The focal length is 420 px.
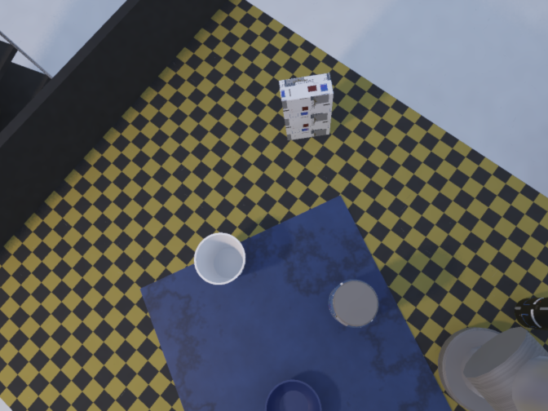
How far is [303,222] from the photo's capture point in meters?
0.829

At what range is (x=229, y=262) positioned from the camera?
820mm

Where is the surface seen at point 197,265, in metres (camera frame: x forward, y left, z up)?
(0.748, 0.135, -0.106)

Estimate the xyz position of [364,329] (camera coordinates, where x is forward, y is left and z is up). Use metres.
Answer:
(0.773, -0.165, -0.228)

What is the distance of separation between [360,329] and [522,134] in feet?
4.614

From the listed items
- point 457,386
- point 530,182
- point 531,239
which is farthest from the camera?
point 530,182

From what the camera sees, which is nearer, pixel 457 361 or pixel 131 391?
pixel 457 361

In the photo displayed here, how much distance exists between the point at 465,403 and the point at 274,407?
32.2 cm

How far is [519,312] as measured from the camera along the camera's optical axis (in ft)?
2.412

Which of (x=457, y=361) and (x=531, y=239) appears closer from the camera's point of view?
(x=457, y=361)

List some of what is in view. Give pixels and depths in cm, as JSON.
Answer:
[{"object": "cup", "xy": [219, 258], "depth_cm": 82.3}, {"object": "jar", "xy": [353, 303], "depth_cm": 64.6}, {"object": "box", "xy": [307, 105], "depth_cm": 73.2}]

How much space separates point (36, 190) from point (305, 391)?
0.647 meters

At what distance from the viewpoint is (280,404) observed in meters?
0.753

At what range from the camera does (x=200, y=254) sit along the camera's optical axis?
76.2cm

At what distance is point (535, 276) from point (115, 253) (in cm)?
80.1

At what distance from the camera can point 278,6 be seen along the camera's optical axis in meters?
1.989

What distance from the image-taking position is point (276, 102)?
89.5 cm

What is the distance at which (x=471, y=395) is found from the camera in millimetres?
703
